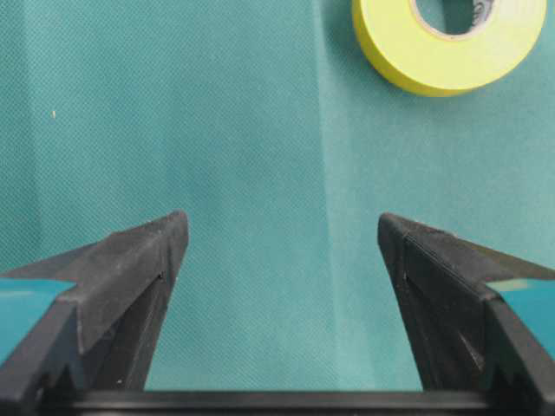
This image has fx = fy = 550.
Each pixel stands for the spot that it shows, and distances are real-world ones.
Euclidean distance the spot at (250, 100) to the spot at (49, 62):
0.083 m
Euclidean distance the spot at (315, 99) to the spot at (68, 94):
0.102 m
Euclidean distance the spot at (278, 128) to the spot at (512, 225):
0.109 m
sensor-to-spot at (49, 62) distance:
0.225 m
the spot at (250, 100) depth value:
0.230 m
